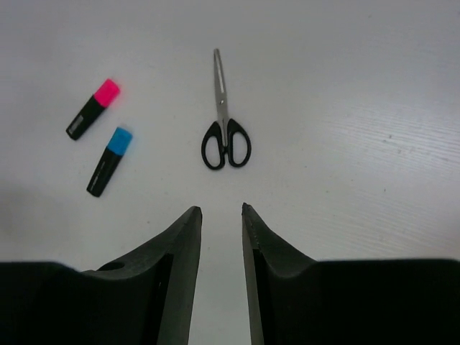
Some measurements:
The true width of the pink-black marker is 24mm.
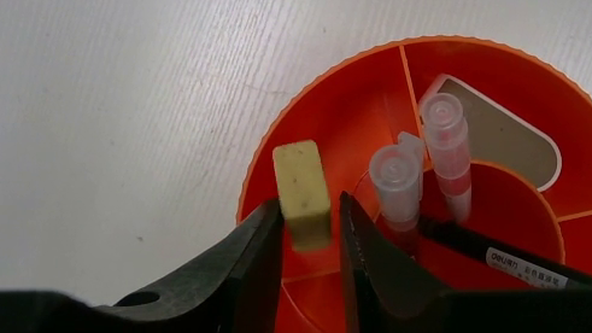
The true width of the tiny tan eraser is 13mm.
